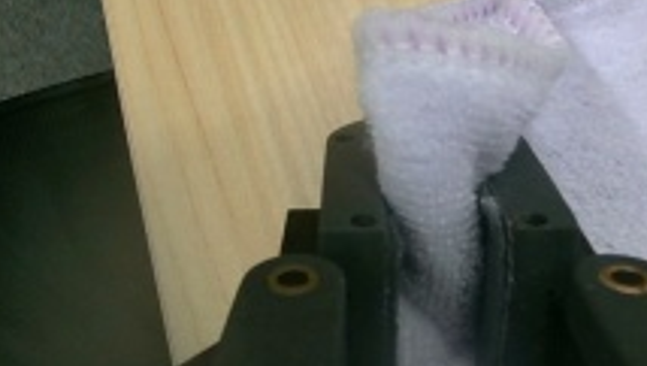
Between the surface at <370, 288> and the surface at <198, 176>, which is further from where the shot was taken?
surface at <198, 176>
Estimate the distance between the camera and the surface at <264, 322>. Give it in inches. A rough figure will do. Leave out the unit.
3
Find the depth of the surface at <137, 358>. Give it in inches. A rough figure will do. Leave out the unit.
9
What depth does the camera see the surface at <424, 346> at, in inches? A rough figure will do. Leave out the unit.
4
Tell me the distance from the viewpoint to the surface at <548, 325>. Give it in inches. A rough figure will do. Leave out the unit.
3
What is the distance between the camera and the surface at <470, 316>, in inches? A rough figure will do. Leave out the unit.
4
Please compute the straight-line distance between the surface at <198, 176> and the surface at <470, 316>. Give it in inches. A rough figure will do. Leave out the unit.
3
